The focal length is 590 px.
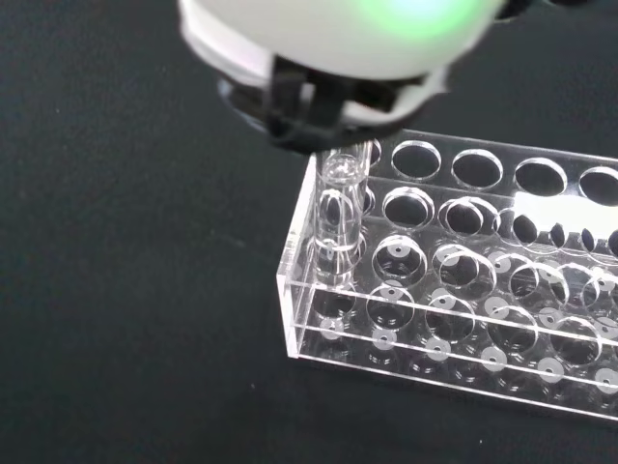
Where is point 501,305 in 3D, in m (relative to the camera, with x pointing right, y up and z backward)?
(0.069, -0.027, -0.217)

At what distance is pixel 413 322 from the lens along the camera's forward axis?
0.239 metres

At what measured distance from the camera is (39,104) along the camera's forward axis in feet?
1.154

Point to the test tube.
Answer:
(338,217)

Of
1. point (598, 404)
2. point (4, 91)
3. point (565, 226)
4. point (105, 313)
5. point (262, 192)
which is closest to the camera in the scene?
point (565, 226)

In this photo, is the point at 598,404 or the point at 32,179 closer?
the point at 598,404

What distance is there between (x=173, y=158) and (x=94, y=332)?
10.6 centimetres

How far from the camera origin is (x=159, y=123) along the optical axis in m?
0.343

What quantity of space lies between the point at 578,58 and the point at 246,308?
258mm

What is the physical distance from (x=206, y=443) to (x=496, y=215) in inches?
5.86

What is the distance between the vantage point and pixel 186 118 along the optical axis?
34.5 centimetres

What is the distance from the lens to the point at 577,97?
13.74 inches

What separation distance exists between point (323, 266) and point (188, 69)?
20.6cm

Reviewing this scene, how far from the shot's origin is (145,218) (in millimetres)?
306

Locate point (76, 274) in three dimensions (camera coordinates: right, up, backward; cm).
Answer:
(-11.5, -2.0, -29.0)

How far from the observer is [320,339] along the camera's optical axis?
266 mm

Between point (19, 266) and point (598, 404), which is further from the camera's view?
point (19, 266)

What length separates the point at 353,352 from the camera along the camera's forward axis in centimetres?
26.3
